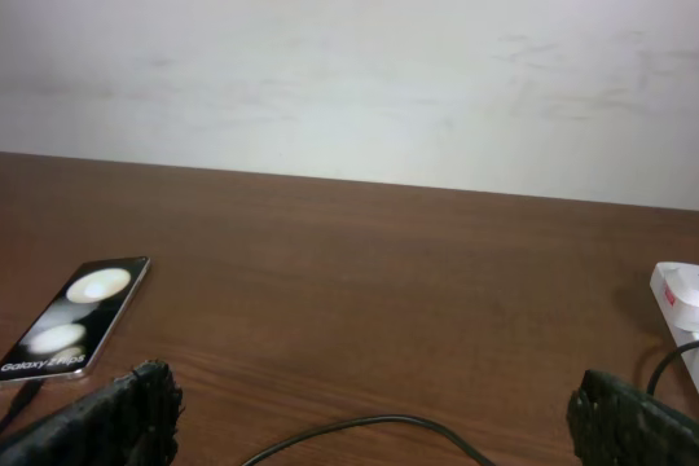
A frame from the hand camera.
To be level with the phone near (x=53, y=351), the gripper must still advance 7.6 inches.
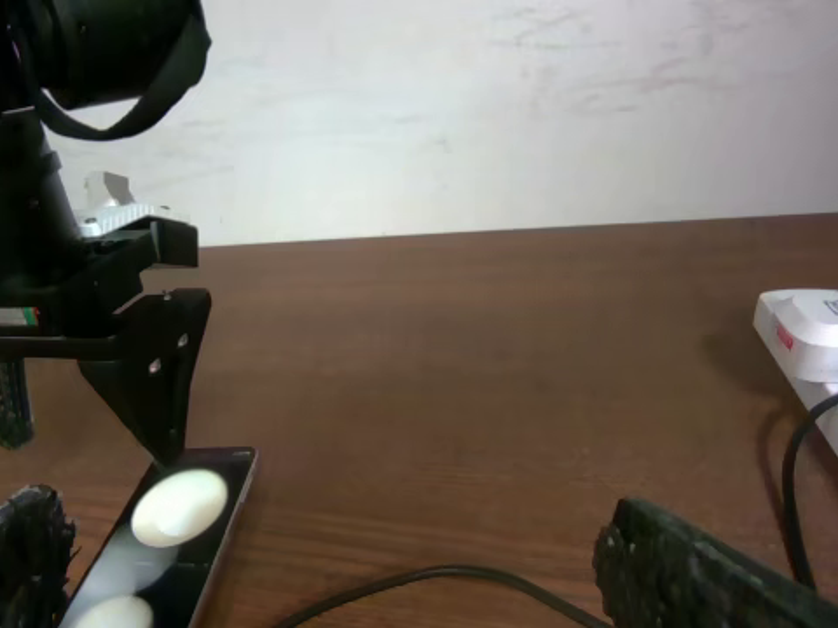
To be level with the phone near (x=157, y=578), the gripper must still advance 5.1 inches.
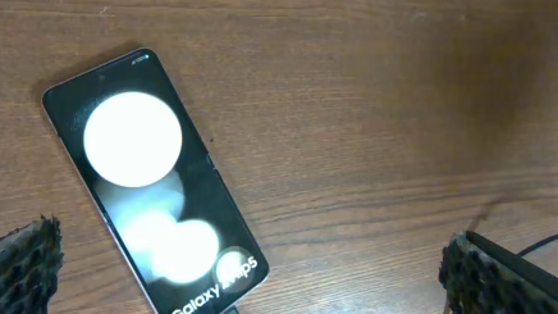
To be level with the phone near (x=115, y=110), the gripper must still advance 5.8 inches.
